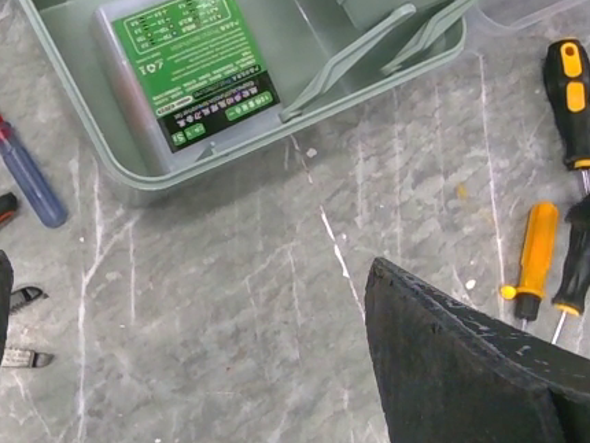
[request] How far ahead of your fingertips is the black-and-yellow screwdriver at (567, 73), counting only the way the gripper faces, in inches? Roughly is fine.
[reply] 11
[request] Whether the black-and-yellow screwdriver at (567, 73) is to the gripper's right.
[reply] Yep
